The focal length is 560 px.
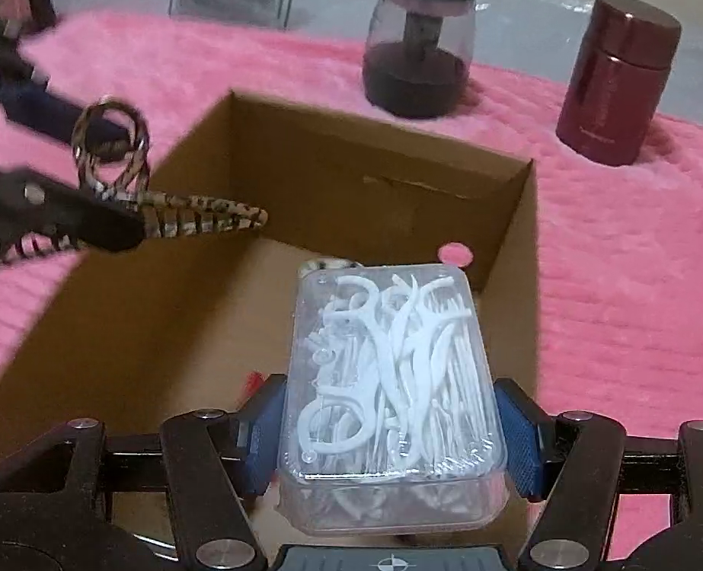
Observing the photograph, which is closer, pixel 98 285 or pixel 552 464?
pixel 552 464

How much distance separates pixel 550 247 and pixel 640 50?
10.66 inches

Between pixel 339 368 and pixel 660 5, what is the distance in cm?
144.1

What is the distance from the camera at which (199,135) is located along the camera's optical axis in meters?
0.341

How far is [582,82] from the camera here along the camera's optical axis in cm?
61.1

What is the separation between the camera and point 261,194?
0.427m

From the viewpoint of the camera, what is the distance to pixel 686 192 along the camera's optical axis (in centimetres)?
58.7

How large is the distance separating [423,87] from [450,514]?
0.569 meters

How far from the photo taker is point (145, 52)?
2.273 feet

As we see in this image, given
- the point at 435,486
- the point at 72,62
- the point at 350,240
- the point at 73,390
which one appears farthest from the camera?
the point at 72,62

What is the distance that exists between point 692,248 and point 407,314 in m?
0.488

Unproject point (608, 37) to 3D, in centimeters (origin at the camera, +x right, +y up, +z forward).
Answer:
(29.0, 28.0, 55.9)

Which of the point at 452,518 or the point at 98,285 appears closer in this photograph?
the point at 452,518

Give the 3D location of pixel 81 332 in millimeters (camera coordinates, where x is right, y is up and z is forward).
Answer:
(-134, -24, 261)

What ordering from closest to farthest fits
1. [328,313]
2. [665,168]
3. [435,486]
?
[435,486] < [328,313] < [665,168]

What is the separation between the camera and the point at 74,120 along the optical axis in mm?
191

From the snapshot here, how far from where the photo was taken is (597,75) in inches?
23.09

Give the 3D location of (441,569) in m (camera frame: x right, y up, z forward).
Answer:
(0.009, -0.031, 0.056)

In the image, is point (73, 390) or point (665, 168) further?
point (665, 168)

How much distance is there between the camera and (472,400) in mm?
132

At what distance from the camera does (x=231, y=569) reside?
0.057 meters

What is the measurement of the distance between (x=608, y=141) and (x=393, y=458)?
1.991ft

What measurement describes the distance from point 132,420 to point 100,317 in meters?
0.087
